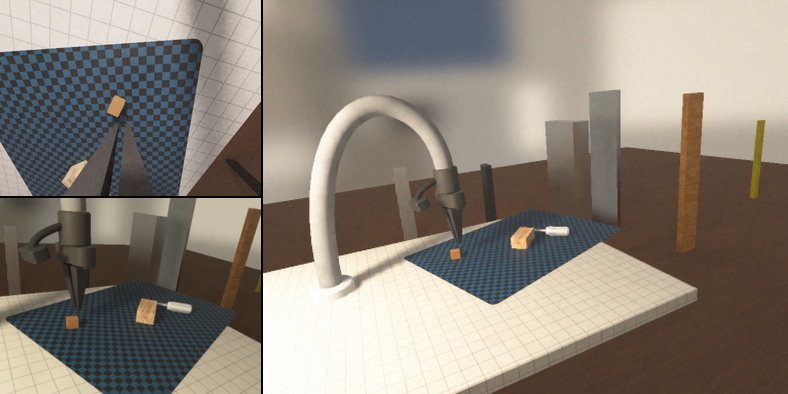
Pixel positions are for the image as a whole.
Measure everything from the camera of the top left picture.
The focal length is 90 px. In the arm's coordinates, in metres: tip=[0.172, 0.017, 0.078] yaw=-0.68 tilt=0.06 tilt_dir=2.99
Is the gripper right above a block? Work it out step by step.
Block: pixel (116, 106)
Spot straight below the gripper: (124, 114)
Offset right in the image ≈ -0.009 m
Offset up in the image ≈ 0.024 m
Image right, in the arm's axes = (cos(yaw), sin(yaw)) = (cos(-0.68), sin(-0.68)) = (0.778, -0.629)
Image up, in the arm's axes = (-sin(yaw), cos(yaw)) = (0.629, 0.778)
Move = offset right × image right + offset up × image up = -0.009 × (0.778, -0.629) + 0.024 × (0.629, 0.778) = (0.008, 0.024) m
New position = tip + move = (0.172, 0.017) + (0.008, 0.024) = (0.180, 0.041) m
Length of the move = √(0.008² + 0.024²) = 0.025 m
Lined up (within 0.02 m)? 0.025 ≥ 0.02, so no
